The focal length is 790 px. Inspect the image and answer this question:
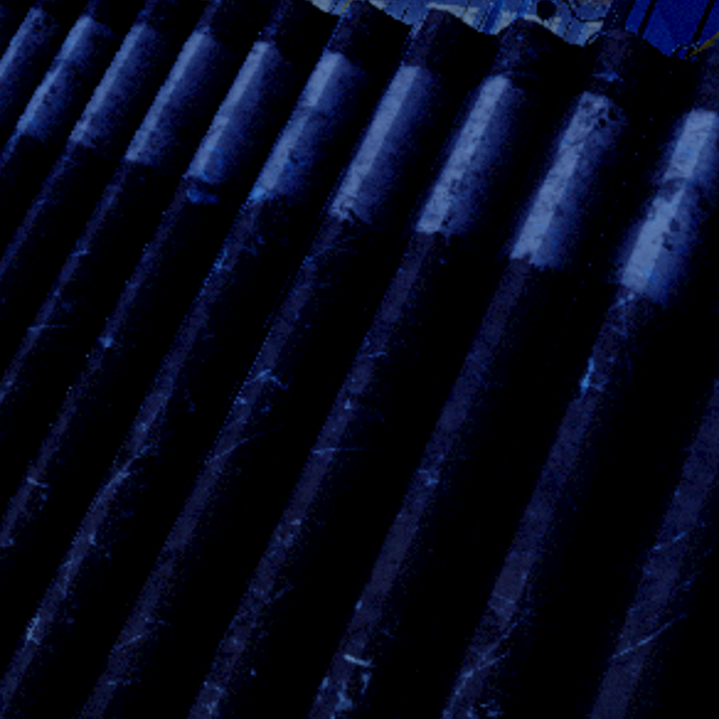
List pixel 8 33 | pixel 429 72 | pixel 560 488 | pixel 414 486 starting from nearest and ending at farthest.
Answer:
pixel 560 488, pixel 414 486, pixel 429 72, pixel 8 33

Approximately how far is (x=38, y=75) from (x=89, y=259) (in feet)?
5.84

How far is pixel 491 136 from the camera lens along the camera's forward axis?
378cm

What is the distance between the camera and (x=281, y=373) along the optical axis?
3.80 meters

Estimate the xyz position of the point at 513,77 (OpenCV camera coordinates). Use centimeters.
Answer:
(76, -137, 383)

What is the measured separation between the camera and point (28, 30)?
219 inches

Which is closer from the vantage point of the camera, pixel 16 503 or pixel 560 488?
pixel 560 488

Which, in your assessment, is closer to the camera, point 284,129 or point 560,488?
point 560,488

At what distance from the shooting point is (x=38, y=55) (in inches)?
219

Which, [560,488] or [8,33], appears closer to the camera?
[560,488]

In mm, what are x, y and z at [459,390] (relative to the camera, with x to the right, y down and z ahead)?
(439, 136, 3350)

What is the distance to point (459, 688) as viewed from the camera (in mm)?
2918

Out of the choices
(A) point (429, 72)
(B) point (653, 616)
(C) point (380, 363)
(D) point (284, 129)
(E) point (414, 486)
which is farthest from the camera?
(D) point (284, 129)

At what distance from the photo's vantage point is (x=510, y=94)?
3.82 meters

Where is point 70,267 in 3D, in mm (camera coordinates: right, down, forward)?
(-1601, -509, 4589)

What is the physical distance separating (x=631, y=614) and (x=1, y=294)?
3.89 meters

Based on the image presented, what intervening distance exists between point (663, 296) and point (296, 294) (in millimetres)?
1708

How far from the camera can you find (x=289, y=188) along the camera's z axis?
4.21 meters

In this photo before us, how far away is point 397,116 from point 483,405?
162 centimetres

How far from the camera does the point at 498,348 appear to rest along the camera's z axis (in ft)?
11.0

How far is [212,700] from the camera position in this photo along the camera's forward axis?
331cm

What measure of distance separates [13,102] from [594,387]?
4.42 meters

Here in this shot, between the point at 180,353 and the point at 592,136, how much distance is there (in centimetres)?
224
